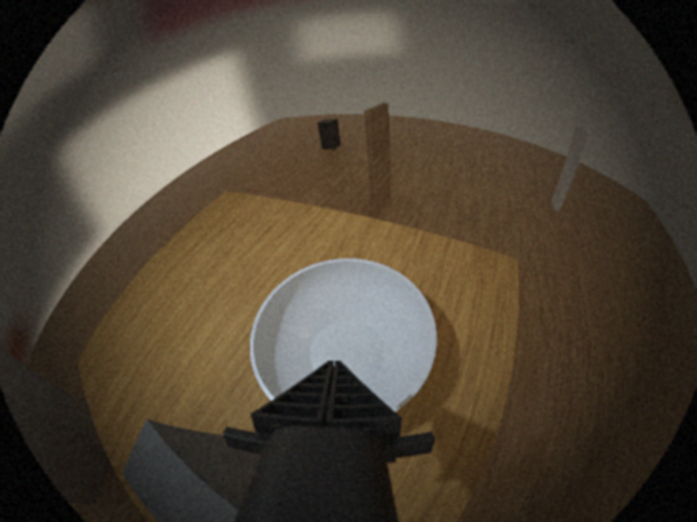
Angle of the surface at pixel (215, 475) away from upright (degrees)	0 deg
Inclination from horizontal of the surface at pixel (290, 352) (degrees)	38 deg
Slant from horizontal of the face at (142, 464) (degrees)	0 deg
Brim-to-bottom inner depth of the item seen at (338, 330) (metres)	0.081 m
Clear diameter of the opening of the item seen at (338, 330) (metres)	0.226 m
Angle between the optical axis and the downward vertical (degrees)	43 deg
